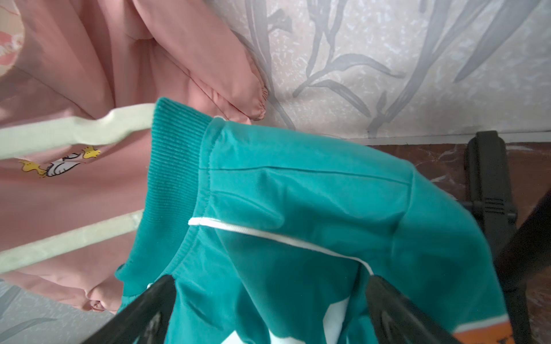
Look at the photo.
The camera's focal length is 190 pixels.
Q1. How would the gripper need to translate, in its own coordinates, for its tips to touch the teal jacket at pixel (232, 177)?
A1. 2.6 centimetres left, 2.6 centimetres up, 5.4 centimetres forward

